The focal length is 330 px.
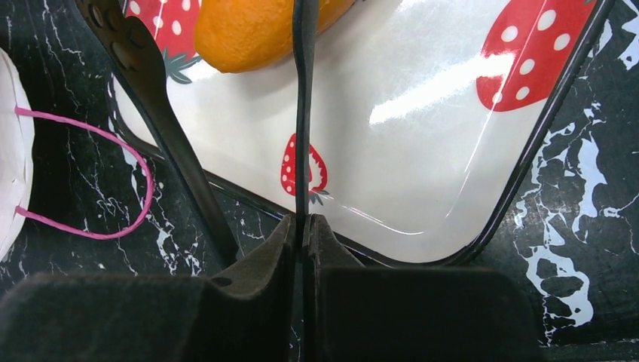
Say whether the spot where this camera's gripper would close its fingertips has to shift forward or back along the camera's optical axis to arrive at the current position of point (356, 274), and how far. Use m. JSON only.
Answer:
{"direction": "back", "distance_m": 0.114}

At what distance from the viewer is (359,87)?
0.604ft

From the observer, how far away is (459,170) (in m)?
0.170

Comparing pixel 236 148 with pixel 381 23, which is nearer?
pixel 381 23

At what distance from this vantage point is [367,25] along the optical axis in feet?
0.589

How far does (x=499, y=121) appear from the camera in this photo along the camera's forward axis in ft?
0.532

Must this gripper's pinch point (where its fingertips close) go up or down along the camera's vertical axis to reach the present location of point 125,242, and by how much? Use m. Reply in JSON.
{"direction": "down", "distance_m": 0.029}

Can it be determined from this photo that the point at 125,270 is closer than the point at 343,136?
No

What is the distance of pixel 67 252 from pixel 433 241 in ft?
0.994

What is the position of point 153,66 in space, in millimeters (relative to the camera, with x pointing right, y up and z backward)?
(-65, 46, -126)

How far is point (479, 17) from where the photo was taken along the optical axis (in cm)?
16.2

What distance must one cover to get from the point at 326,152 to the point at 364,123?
0.028 meters

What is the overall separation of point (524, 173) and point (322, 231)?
105mm

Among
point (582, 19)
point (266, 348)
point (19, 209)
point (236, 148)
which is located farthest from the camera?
point (19, 209)

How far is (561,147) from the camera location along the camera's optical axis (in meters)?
0.158

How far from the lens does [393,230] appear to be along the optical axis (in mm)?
187

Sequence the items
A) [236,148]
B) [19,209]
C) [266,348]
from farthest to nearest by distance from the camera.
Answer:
1. [19,209]
2. [236,148]
3. [266,348]

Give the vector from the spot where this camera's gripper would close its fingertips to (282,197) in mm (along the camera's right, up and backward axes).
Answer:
(-15, 9, -56)

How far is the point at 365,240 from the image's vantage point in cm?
19.4

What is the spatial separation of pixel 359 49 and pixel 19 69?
11.76 inches

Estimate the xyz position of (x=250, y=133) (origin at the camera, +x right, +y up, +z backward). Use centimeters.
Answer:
(-4.4, 3.2, -20.9)

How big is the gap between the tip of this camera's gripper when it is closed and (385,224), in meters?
0.061

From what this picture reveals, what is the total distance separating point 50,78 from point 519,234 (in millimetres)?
361

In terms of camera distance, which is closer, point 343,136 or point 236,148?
point 343,136

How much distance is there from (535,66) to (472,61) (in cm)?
2.8

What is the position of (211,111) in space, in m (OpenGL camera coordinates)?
(-0.072, 0.049, -0.217)

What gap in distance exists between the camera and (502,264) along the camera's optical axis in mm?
171
